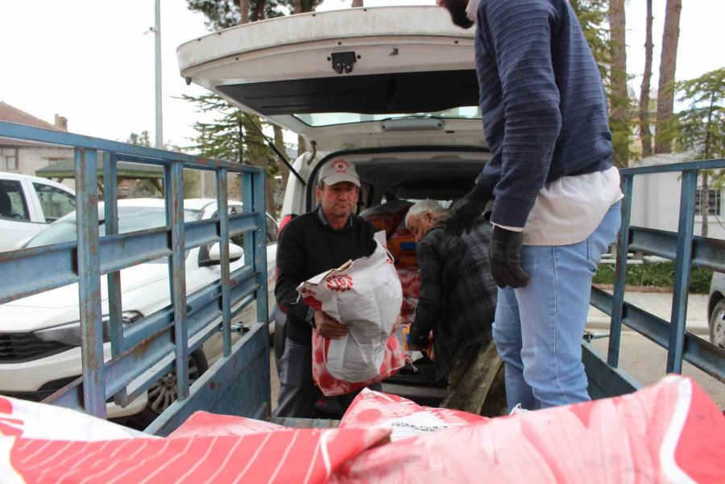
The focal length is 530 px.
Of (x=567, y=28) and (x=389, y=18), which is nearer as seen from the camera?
(x=567, y=28)

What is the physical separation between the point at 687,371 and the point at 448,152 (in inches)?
153

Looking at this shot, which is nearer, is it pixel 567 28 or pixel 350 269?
pixel 567 28

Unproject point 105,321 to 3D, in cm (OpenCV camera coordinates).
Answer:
(-153, 47, 315)

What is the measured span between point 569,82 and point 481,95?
320 millimetres

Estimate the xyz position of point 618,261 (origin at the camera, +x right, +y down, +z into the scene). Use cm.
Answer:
(112, 9, 231)

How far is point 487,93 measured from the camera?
1.85 m

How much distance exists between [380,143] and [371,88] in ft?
3.86

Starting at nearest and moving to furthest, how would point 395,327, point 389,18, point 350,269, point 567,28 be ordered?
point 567,28 < point 389,18 < point 350,269 < point 395,327

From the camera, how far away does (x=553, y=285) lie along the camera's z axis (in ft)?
5.61

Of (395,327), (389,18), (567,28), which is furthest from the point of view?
(395,327)

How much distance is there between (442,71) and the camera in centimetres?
256

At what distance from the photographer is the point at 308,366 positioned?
3.08m

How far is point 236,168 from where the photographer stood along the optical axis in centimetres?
257

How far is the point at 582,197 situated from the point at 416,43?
919 mm

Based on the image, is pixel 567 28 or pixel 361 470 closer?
pixel 361 470

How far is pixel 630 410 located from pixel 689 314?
29.1 ft

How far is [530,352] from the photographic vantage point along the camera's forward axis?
5.79 feet

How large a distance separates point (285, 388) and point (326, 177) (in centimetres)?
125

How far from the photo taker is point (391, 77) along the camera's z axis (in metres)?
2.67

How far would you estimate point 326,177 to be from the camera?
3.09 metres

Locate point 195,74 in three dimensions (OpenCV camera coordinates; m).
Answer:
(-0.79, -0.79, 2.51)

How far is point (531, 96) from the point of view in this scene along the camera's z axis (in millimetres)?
1558
